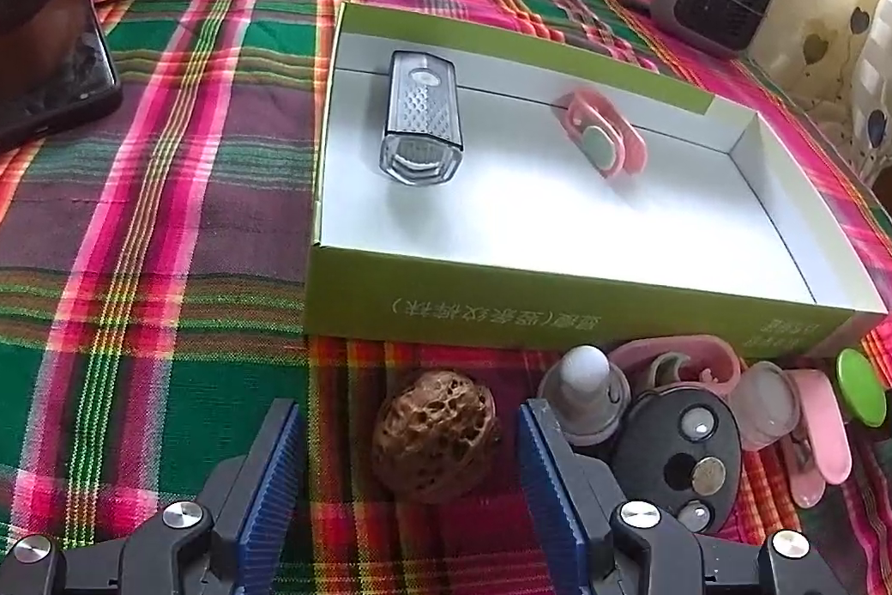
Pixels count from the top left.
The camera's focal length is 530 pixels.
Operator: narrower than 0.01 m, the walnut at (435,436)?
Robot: No
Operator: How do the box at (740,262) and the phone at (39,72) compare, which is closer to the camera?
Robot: The phone
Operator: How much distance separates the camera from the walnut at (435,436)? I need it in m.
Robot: 0.105 m
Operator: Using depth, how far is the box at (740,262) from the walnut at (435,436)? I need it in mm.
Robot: 185 mm
